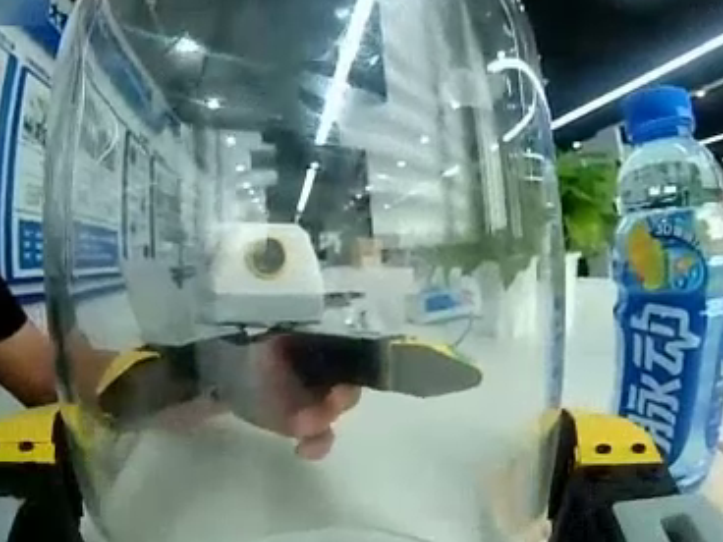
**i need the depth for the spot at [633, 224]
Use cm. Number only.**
16.3

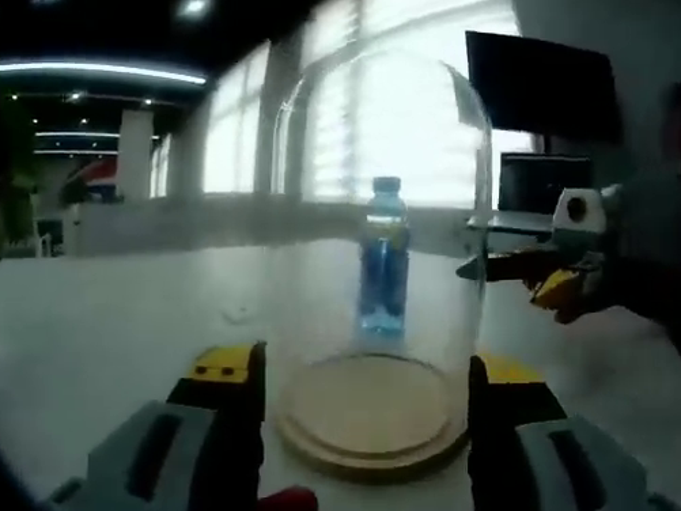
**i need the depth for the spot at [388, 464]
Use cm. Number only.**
15.3

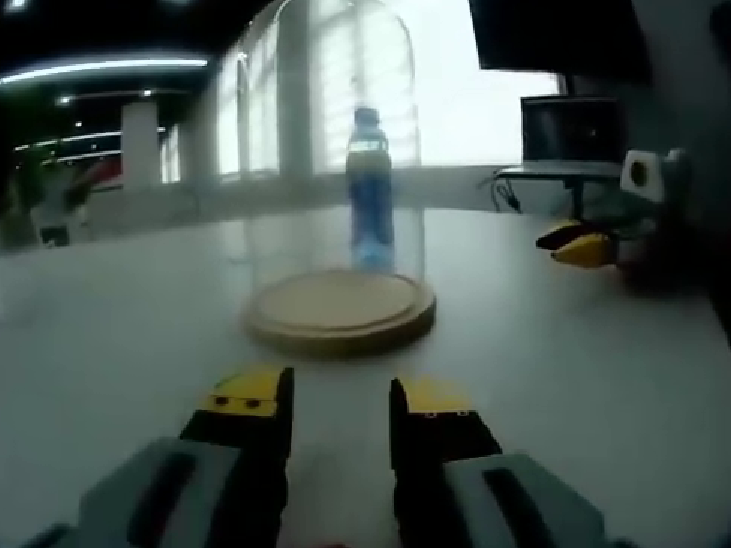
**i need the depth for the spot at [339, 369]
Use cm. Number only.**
21.1

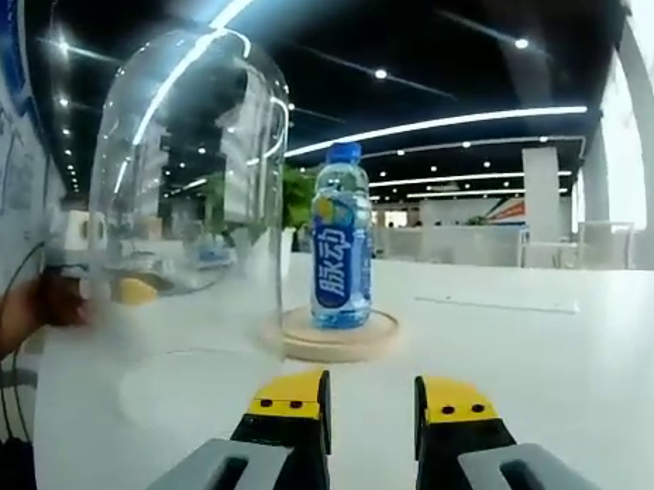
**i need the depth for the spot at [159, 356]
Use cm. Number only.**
24.9

